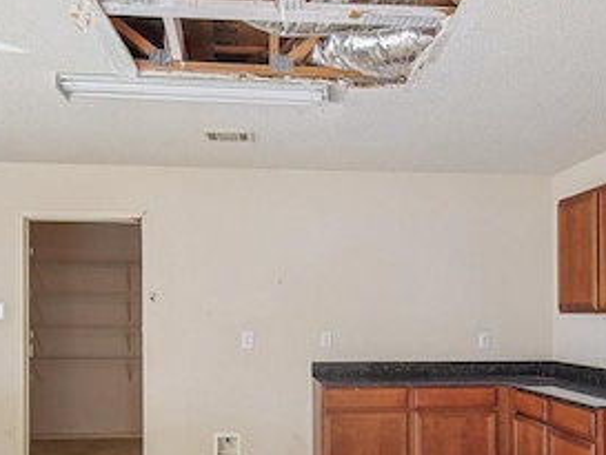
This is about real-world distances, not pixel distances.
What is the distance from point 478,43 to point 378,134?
4.14 feet

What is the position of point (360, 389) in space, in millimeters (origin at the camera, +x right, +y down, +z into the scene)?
(363, 1028, 3953)

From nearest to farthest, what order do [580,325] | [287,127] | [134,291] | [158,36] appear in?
[158,36] < [287,127] < [580,325] < [134,291]

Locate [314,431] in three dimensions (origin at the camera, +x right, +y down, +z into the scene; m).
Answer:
(0.08, 1.42, 4.30)

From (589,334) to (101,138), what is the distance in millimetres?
3319

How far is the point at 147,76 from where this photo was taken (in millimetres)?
2928

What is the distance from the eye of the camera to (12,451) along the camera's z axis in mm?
4215

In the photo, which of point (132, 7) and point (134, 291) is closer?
point (132, 7)

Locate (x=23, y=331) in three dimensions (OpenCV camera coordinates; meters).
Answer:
(-1.91, 0.73, 4.36)

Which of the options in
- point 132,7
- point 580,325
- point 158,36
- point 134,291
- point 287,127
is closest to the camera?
point 132,7

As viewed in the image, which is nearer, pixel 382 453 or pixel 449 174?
pixel 382 453

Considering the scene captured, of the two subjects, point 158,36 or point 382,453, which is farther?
point 382,453

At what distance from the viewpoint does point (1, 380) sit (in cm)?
429

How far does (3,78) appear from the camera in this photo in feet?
9.56

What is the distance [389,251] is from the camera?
15.2 ft

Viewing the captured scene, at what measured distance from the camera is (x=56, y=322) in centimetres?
653

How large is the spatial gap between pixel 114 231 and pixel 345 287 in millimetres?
3106

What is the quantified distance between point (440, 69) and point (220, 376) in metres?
2.62

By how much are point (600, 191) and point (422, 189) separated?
1281 mm

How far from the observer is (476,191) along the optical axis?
4.73m

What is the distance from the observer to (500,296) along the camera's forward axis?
465 centimetres

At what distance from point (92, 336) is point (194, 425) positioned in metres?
2.62

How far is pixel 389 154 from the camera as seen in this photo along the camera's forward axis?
13.7 feet
